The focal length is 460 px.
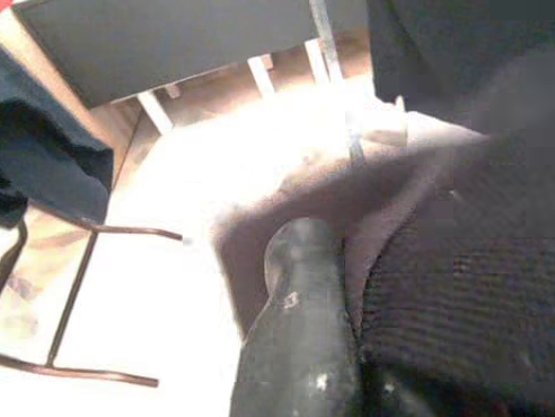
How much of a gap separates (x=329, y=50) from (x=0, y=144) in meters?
0.497

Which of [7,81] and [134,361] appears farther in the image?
[134,361]

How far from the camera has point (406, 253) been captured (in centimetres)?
6.9

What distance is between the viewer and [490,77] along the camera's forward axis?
0.758m

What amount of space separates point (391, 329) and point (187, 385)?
3.065ft

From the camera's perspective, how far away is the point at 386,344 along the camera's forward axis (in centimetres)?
6.1

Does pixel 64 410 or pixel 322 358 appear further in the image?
pixel 64 410

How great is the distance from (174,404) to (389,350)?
0.934 m

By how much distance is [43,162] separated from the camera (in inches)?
18.36

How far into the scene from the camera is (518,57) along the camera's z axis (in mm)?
694

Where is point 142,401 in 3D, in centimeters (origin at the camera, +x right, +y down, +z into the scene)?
(-26.6, 38.3, 92.4)

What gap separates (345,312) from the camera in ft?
0.209

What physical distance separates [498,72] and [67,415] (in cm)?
105.1

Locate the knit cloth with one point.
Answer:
(512, 288)

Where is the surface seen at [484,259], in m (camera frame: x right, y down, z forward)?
(0.028, 0.007, 0.059)

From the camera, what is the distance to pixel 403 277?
0.066 m

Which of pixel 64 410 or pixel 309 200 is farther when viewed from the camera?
pixel 64 410

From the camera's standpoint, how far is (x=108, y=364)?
3.338 feet
